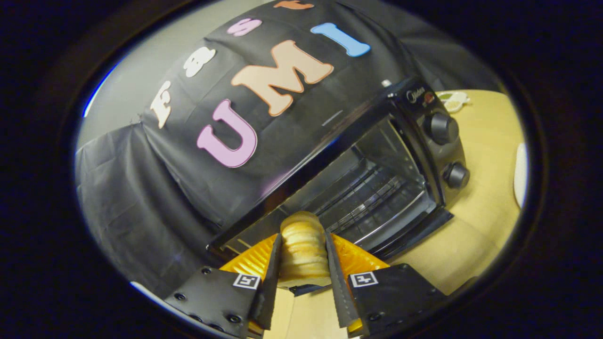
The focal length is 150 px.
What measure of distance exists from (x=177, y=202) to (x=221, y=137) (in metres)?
0.54

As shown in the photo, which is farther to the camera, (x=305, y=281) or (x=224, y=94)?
(x=224, y=94)

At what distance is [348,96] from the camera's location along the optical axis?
54.0 centimetres

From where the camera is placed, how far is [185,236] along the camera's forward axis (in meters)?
0.59

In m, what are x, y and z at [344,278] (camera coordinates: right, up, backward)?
(0.022, -0.067, -0.068)

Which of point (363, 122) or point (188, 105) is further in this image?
point (188, 105)

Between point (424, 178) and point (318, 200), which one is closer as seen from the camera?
point (424, 178)

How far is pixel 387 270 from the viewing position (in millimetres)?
61

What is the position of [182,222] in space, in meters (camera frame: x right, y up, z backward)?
(-0.693, -0.306, -0.622)

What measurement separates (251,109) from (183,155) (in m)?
0.51

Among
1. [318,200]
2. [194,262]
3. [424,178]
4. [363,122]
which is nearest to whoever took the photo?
[363,122]

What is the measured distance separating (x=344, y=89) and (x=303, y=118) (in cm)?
22.9

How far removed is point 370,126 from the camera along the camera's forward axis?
125 mm

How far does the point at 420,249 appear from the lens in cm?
15.4

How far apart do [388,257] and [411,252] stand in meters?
0.04

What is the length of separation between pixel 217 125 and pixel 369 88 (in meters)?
0.71

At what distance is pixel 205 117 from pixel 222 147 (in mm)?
204

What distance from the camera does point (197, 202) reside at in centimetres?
78.1

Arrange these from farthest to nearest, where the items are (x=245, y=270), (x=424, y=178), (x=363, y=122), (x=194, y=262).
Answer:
(x=194, y=262)
(x=424, y=178)
(x=363, y=122)
(x=245, y=270)

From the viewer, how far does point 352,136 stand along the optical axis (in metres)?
0.13

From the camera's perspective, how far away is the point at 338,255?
0.10 m

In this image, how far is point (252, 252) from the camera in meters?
0.10

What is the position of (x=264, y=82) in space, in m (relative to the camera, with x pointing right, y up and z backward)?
(-0.169, 0.443, -0.509)
